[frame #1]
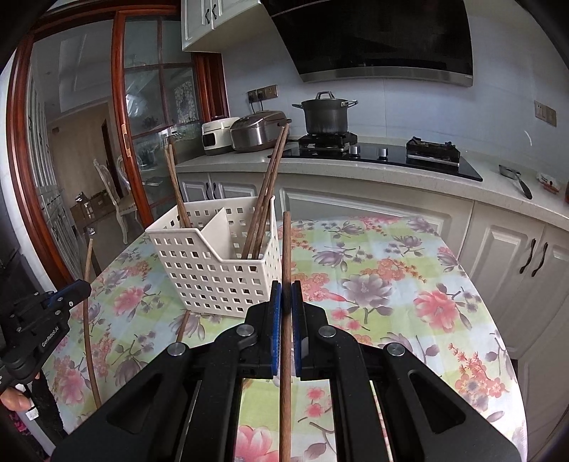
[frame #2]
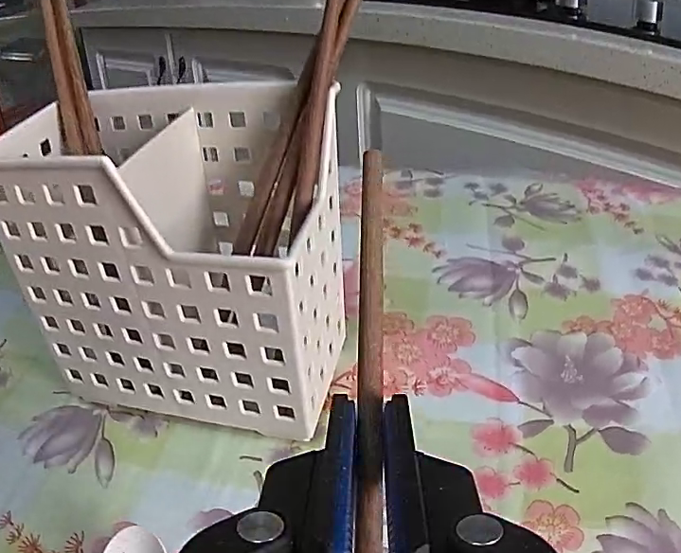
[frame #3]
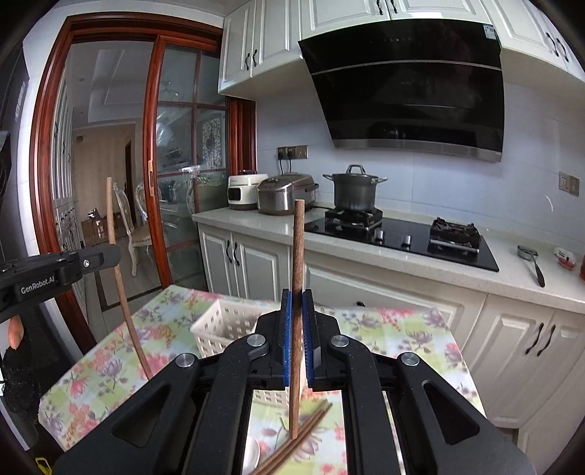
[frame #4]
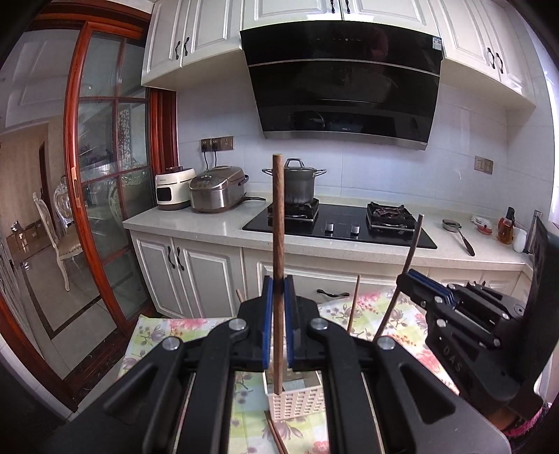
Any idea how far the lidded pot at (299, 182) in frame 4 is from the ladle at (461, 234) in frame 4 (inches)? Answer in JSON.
{"estimate_in": 31.6}
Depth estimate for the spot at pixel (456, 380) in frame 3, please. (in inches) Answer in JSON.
{"estimate_in": 11.1}
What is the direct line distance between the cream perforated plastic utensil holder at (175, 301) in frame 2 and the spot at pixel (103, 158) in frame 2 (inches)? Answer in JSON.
{"estimate_in": 2.6}
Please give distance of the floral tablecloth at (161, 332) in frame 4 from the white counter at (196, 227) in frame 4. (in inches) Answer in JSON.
{"estimate_in": 21.2}
